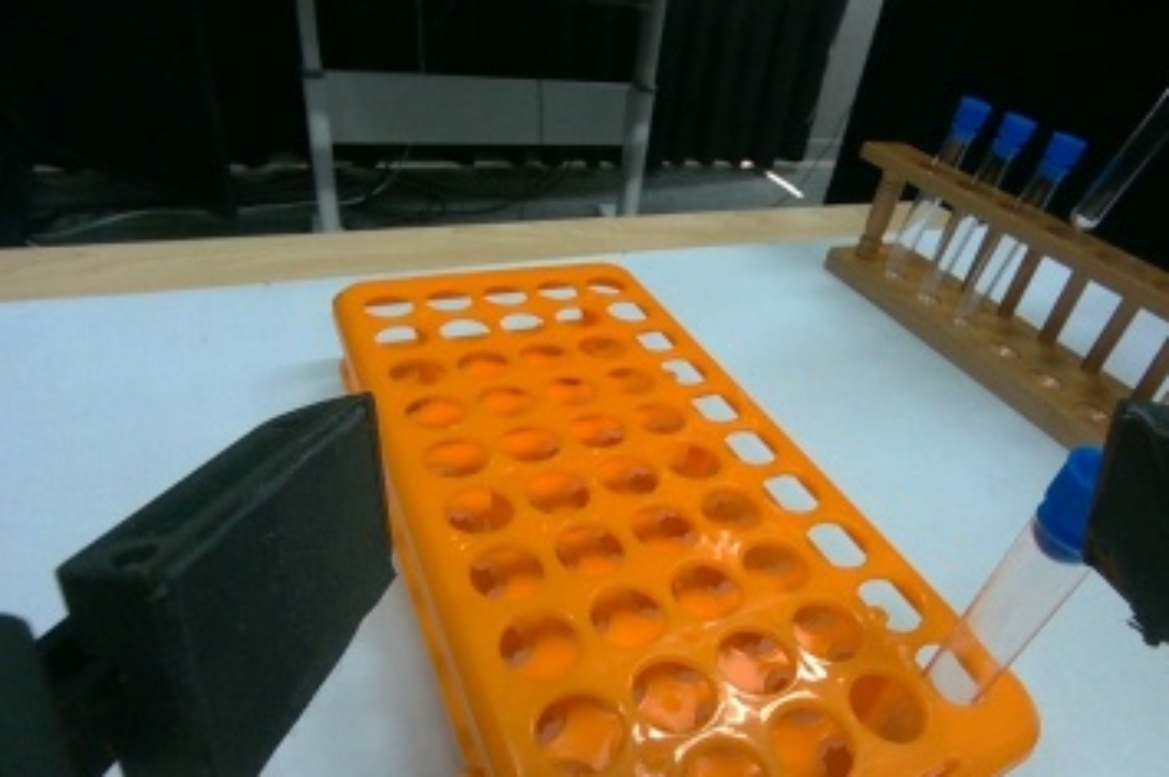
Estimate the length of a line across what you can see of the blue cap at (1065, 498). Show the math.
True size ~ 2.1 cm
Opposite edges: (1054, 557), (1076, 450)
Apparent size = sqrt((1076 - 1054)**2 + (557 - 450)**2) = 109 px
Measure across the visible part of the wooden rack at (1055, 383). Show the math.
True size ~ 9.1 cm
Opposite edges: (1004, 399), (1087, 234)
Apparent size = sqrt((1087 - 1004)**2 + (399 - 234)**2) = 185 px
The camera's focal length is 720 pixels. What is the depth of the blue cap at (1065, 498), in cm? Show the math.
Depth = focal length * true size / apparent size = 720 * 2.1 / 109 = 13.9 cm
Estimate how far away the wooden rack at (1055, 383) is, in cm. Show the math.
Depth = focal length * true size / apparent size = 720 * 9.1 / 185 = 35.4 cm
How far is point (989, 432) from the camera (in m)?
0.35
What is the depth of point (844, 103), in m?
2.77
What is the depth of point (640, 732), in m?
0.15
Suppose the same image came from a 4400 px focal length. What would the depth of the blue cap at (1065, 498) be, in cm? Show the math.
Depth = focal length * true size / apparent size = 4400 * 2.1 / 109 = 84.8 cm
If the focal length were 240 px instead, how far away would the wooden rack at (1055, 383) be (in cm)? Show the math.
Depth = focal length * true size / apparent size = 240 * 9.1 / 185 = 11.8 cm
